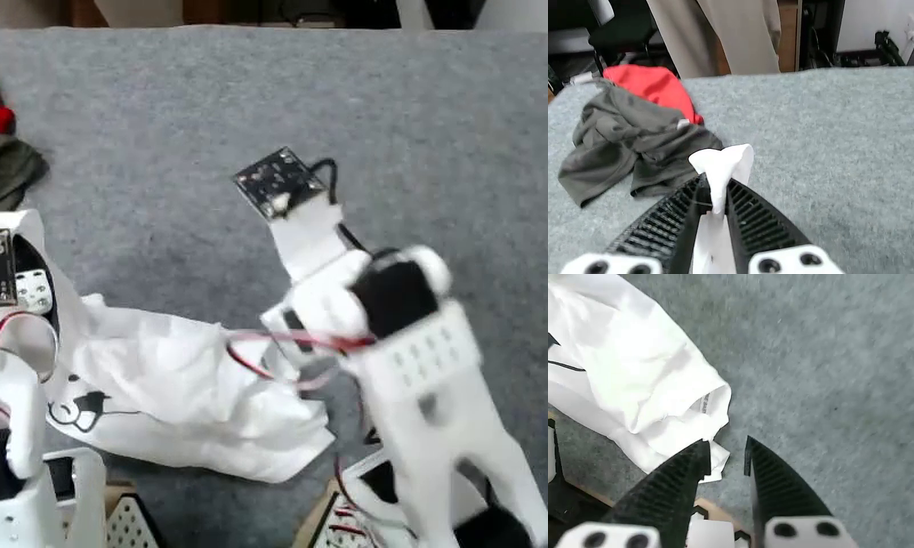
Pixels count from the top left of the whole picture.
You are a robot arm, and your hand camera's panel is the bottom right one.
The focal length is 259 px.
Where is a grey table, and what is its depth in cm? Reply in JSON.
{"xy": [822, 359], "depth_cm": 24.5}
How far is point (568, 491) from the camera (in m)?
0.276
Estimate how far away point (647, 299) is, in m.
0.241
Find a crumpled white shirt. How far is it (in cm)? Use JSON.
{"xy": [633, 371], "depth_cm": 25.2}
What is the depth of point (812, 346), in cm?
24.4
